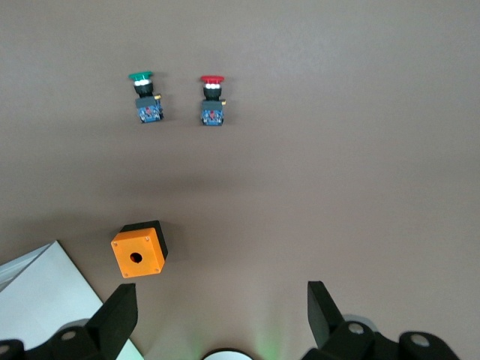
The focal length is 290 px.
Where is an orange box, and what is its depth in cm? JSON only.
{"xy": [139, 247], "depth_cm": 51.1}
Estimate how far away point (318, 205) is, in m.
0.55
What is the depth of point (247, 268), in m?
0.60
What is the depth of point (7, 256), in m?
0.59
